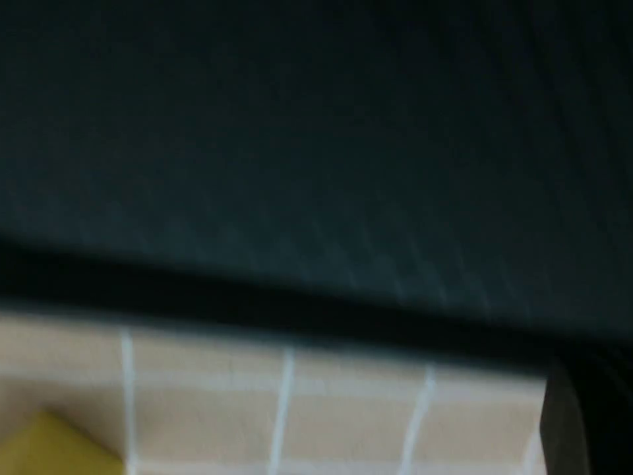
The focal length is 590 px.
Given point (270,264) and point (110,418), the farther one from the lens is point (110,418).
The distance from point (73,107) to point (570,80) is 6.1 in.
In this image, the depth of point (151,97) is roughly 7.4 in.
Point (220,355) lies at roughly 10.0 in from the camera.
